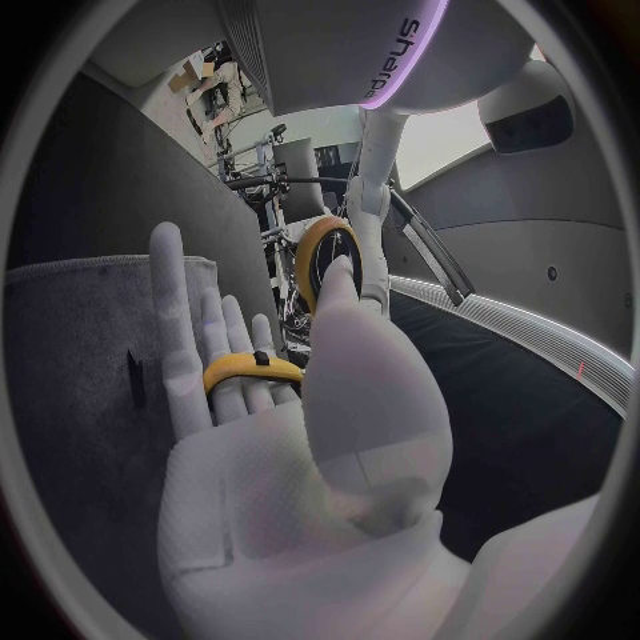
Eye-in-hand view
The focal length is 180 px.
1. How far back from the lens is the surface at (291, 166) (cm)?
129.2 centimetres
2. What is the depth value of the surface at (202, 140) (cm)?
143.0 centimetres
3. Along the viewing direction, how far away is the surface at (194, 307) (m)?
0.205 metres
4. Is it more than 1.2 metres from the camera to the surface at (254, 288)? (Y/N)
N
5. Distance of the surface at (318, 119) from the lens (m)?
2.404 metres
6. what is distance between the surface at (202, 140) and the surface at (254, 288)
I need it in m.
2.168 metres
